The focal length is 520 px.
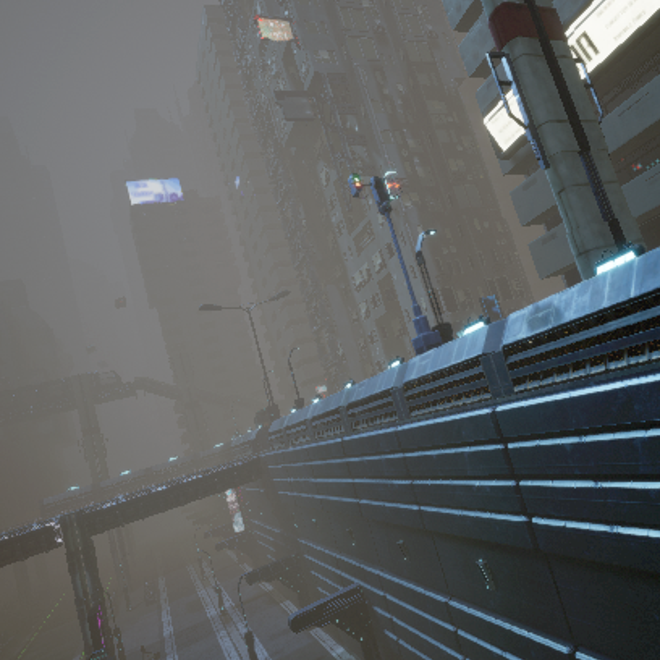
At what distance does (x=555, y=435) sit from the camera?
1113 cm

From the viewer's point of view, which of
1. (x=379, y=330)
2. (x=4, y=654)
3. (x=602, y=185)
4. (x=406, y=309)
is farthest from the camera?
(x=4, y=654)

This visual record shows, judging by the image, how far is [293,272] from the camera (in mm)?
79084

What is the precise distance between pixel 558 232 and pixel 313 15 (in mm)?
35247

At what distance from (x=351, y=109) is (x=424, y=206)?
1161cm

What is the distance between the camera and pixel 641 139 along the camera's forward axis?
19.7m

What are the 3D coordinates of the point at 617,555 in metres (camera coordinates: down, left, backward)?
(4.59, -5.86, -9.86)

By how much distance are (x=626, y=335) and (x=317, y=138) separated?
50.5 meters

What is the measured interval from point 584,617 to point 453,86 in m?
50.2

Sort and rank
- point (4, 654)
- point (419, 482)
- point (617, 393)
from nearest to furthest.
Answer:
1. point (617, 393)
2. point (419, 482)
3. point (4, 654)

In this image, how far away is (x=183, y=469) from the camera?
7314cm

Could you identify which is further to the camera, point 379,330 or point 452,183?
point 379,330

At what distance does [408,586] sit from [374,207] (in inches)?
1328

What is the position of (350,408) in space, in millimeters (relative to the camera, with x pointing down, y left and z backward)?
(3556, -1098, -23771)

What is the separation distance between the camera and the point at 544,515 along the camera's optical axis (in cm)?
1179

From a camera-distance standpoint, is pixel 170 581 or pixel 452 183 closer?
pixel 452 183

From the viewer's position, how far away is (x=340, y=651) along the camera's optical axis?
3079 cm

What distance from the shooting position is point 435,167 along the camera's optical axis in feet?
153

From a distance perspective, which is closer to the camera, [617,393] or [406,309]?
[617,393]

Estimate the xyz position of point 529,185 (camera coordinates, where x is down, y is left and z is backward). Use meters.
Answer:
(-7.41, -10.29, -25.06)

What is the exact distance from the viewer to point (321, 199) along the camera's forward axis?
57.5 m

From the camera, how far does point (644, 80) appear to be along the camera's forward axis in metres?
19.6

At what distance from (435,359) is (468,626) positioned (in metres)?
8.60
